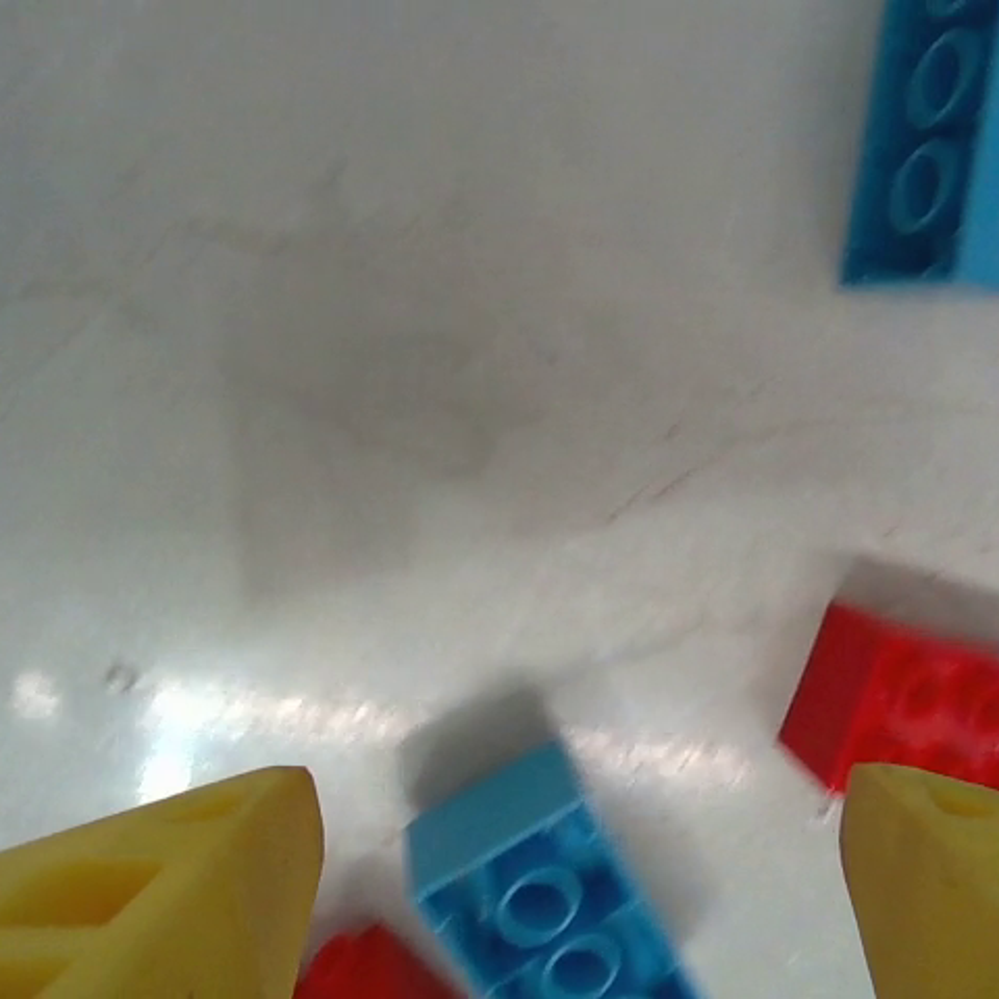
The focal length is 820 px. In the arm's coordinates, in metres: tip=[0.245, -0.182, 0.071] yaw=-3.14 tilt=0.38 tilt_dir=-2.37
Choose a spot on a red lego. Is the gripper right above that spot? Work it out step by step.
Red lego: pixel (887, 692)
Spot straight below the gripper: (490, 645)
Error right in the picture ≈ 0.066 m
Error up in the picture ≈ -0.008 m
Picture right, in the arm's axes = (cos(yaw), sin(yaw)) = (cos(-3.14), sin(-3.14)) = (-1.000, -0.002)
Picture up, in the arm's axes = (-sin(yaw), cos(yaw)) = (0.002, -1.000)
Move = error right × picture right + error up × picture up = 0.066 × (-1.000, -0.002) + (-0.008) × (0.002, -1.000) = (-0.066, 0.008) m
Target = tip + move = (0.245, -0.182) + (-0.066, 0.008) = (0.179, -0.174) m
Length of the move = √((-0.066)² + 0.008²) = 0.066 m
Lined up (within 0.02 m)? 0.066 ≥ 0.02, so no
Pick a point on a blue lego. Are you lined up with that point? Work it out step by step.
Blue lego: pixel (985, 140)
Spot straight below the gripper: (490, 645)
Error right in the picture ≈ 0.064 m
Error up in the picture ≈ 0.080 m
Picture right, in the arm's axes = (cos(yaw), sin(yaw)) = (cos(-3.14), sin(-3.14)) = (-1.000, -0.002)
Picture up, in the arm's axes = (-sin(yaw), cos(yaw)) = (0.002, -1.000)
Move = error right × picture right + error up × picture up = 0.064 × (-1.000, -0.002) + 0.080 × (0.002, -1.000) = (-0.064, -0.080) m
Target = tip + move = (0.245, -0.182) + (-0.064, -0.080) = (0.181, -0.262) m
Length of the move = √((-0.064)² + (-0.080)²) = 0.102 m
Lined up (within 0.02 m)? 0.102 ≥ 0.02, so no
